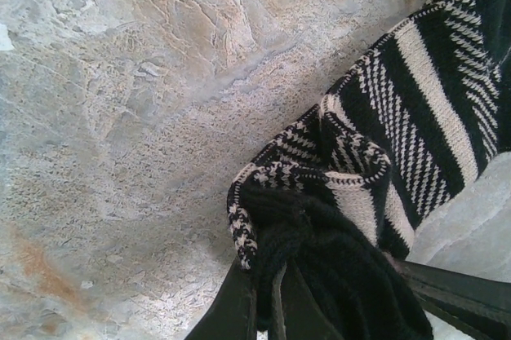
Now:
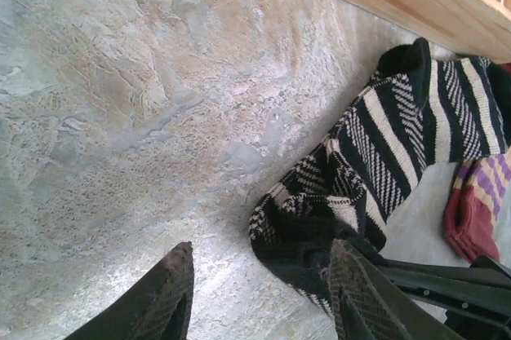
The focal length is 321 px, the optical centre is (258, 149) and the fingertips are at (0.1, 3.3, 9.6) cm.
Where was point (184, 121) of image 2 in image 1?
[273, 70]
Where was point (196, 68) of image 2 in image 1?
[289, 3]
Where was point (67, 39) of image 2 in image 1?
out of view
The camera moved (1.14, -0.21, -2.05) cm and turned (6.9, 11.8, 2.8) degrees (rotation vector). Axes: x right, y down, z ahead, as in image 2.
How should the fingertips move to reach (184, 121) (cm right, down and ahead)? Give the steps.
Same point in image 1: (273, 70)
Lens distortion: small
Corrected for the turn = (273, 70) rotated by (-6.9, -11.8, -2.8) degrees = (204, 110)
Shift in x = 204 − 184 = 20 px
Pixels from centre = 204 − 258 = -54 px
Depth = (focal length × move right − pixels from centre × move ahead) ÷ shift = (321 × 1.14 − (-54) × (-2.05)) ÷ 20 = (365.94 − 110.7) ÷ 20 = 255.24 ÷ 20 = 12.8 cm
Right of the camera = (x − centre x) × depth ÷ focal length = (184 − 258) × 12.8 ÷ 321 = -3.0 cm
Down from the camera = (y − centre y) × depth ÷ focal length = (121 − 149) × 12.8 ÷ 321 = -1.1 cm
From the fingertips = (right, down, depth) − fingertips = (-3.0, -1.1, 12.8) − (0.1, 3.3, 9.6) = (-3.1, -4.4, 3.2) cm
Between the fingers? no
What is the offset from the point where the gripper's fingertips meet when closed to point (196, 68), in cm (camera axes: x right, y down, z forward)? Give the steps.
Same point in image 1: (289, 3)
Lens distortion: small
Corrected for the turn = (289, 3) rotated by (-6.9, -11.8, -2.8) degrees = (217, 47)
Shift in x = 217 − 196 = 21 px
Pixels from centre = 217 − 258 = -41 px
Depth = (focal length × move right − pixels from centre × move ahead) ÷ shift = (321 × 1.14 − (-41) × (-2.05)) ÷ 21 = (365.94 − 84.05) ÷ 21 = 281.89 ÷ 21 = 13.4 cm
Right of the camera = (x − centre x) × depth ÷ focal length = (196 − 258) × 13.4 ÷ 321 = -2.6 cm
Down from the camera = (y − centre y) × depth ÷ focal length = (68 − 149) × 13.4 ÷ 321 = -3.4 cm
From the fingertips = (right, down, depth) − fingertips = (-2.6, -3.4, 13.4) − (0.1, 3.3, 9.6) = (-2.7, -6.7, 3.8) cm
Between the fingers? no
